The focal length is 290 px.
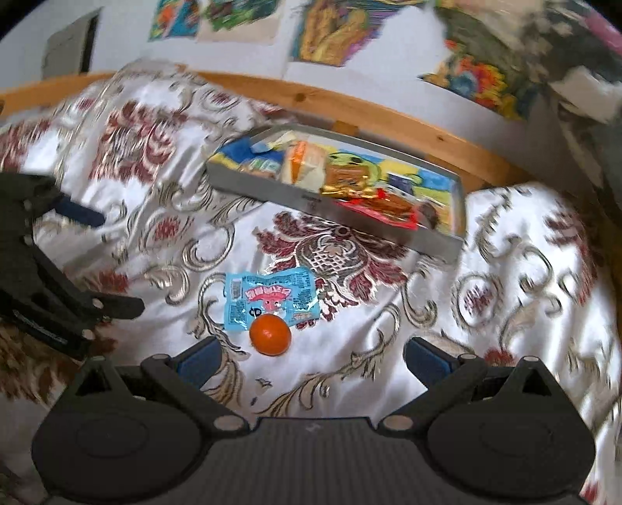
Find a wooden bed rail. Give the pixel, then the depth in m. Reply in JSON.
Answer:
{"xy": [388, 113], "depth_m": 0.453}

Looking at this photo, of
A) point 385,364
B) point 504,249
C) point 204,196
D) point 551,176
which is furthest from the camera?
point 551,176

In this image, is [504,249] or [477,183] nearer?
[504,249]

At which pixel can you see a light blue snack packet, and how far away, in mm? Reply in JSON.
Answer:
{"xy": [271, 298], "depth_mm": 268}

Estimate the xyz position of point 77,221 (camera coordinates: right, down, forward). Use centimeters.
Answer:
(-20.3, -4.2, 18.2)

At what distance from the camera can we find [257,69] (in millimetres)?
551

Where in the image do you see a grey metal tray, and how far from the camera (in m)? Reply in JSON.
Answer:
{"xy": [311, 200], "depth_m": 0.325}

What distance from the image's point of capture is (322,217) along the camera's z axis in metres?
0.339

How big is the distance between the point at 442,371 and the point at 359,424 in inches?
1.96

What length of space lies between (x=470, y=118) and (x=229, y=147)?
452 millimetres

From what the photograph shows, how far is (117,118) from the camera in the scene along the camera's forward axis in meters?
0.324

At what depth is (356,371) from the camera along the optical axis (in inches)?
8.27

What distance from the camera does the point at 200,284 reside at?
0.886 ft

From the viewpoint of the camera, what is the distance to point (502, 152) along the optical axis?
17.76 inches

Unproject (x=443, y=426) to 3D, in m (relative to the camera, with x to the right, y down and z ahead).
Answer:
(0.027, 0.033, 0.051)

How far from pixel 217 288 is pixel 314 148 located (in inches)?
9.22

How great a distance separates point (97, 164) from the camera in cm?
30.4

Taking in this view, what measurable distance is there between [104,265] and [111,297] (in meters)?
0.149

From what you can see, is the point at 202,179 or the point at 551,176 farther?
the point at 551,176

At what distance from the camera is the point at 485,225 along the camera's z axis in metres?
0.336

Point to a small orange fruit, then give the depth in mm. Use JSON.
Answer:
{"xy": [269, 335], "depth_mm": 225}
